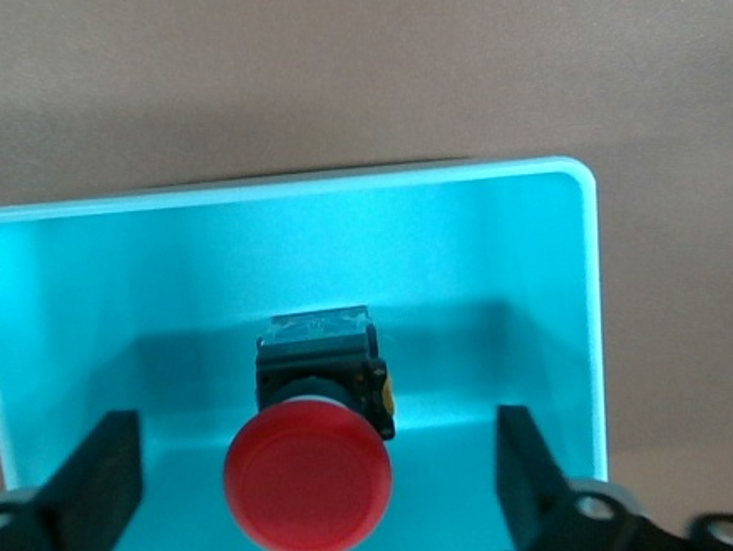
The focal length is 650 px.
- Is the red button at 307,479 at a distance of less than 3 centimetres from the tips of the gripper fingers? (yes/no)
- Yes.
